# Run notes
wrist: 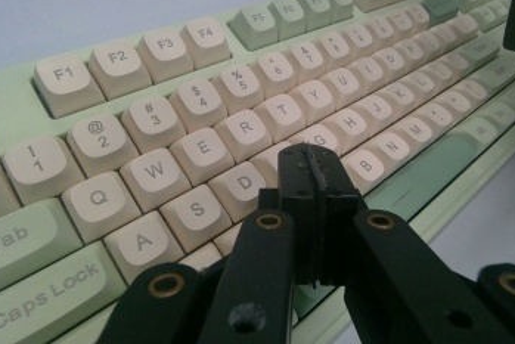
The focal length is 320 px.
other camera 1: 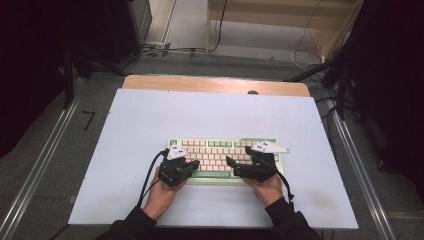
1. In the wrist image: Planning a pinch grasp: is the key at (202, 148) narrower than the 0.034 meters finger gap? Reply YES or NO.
YES.
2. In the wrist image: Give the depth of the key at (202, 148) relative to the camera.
Depth: 0.11 meters.
